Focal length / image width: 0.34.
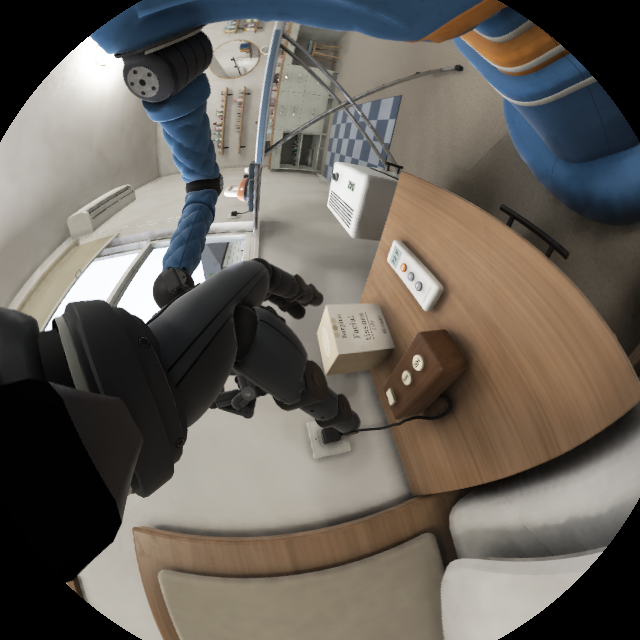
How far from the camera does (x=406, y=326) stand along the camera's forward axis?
1.284ft

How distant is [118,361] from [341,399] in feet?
0.391

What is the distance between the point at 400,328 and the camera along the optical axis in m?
0.411

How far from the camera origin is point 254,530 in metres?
0.265

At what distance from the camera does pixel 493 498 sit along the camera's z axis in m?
0.175

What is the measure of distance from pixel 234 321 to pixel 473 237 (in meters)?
0.293

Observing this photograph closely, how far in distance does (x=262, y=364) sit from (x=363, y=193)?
0.576 metres

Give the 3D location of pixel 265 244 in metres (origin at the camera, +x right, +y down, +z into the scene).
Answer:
(-0.255, -0.353, 0.971)

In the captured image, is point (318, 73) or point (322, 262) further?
point (318, 73)

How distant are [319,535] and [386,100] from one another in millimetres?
2181

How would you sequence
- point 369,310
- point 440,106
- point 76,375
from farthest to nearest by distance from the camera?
point 440,106 > point 369,310 > point 76,375

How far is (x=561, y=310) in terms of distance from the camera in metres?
0.119

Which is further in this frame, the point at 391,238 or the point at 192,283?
the point at 391,238

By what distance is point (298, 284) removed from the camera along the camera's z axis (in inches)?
6.56

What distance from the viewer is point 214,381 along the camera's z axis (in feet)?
0.210

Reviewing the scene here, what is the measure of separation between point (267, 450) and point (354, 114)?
2.606m

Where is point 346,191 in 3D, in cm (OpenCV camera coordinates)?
(8.4, -40.5, 61.2)

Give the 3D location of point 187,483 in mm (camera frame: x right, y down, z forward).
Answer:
(-266, 328, 299)

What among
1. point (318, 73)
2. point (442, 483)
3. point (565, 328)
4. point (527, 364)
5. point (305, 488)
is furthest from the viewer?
point (318, 73)

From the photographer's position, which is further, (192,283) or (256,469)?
(256,469)

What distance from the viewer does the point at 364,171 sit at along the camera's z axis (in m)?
0.530

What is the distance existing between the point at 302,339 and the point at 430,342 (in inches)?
15.85

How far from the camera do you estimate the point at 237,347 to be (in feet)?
0.266
